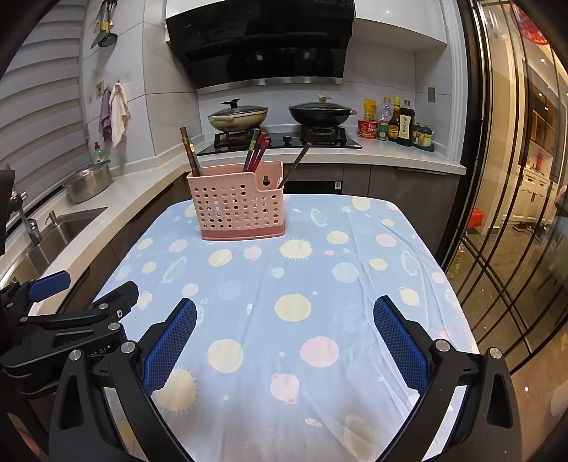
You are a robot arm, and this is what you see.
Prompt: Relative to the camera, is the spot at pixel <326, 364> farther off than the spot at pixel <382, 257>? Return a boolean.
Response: False

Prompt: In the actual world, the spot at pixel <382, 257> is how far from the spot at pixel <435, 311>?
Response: Around 14.9 cm.

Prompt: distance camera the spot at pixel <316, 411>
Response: Around 18.8 cm.

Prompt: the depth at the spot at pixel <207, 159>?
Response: Maybe 85.2 cm.

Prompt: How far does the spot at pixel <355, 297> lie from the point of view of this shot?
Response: I'd estimate 32.1 cm.

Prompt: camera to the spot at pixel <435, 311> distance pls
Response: Depth: 28.0 cm.

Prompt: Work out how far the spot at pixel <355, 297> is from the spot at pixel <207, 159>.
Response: About 81.2 cm, straight-line.

